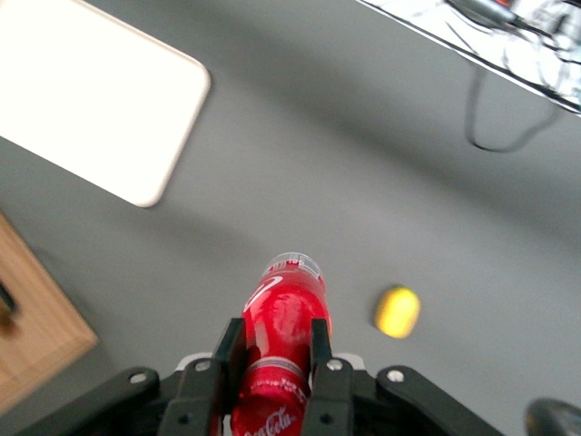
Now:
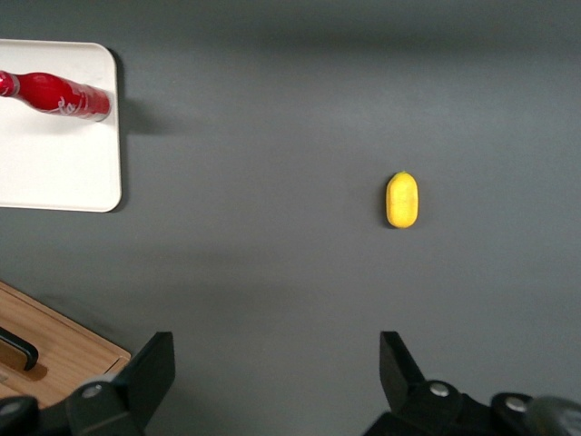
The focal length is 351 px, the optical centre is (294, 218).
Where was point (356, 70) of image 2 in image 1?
[408, 187]
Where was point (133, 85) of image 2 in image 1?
[214, 111]
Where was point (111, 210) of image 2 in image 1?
[141, 205]
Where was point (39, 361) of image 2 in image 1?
[16, 320]
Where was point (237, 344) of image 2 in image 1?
hidden
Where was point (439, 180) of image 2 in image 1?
[435, 307]
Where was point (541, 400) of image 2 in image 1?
on the gripper
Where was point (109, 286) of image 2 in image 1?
[106, 270]
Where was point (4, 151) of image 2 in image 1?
[71, 112]
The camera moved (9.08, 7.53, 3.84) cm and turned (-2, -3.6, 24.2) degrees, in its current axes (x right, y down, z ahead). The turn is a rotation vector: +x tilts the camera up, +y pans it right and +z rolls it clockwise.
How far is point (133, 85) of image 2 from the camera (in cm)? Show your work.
In image 1: (214, 111)
Lens distortion: small
With the camera's turn undone = (214, 111) rotated by (2, 3.6, -24.2) degrees = (197, 137)
Disparity in x = 197 - 133 = 64 px
Pixels from centre = 197 - 294 = -97 px
Depth = (focal length * move right - pixels from centre * move ahead) / disparity = (351 * 9.08 - (-97) * 3.84) / 64 = (3187.08 - (-372.48)) / 64 = 3559.56 / 64 = 55.6 cm
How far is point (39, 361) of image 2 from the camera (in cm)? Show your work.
In image 1: (16, 320)
Lens distortion: small
With the camera's turn undone = (16, 320) rotated by (2, 3.6, -24.2) degrees = (112, 398)
Disparity in x = 112 - 39 = 73 px
Pixels from centre = 112 - 294 = -182 px
Depth = (focal length * move right - pixels from centre * move ahead) / disparity = (351 * 9.08 - (-182) * 3.84) / 73 = (3187.08 - (-698.88)) / 73 = 3885.96 / 73 = 53.2 cm
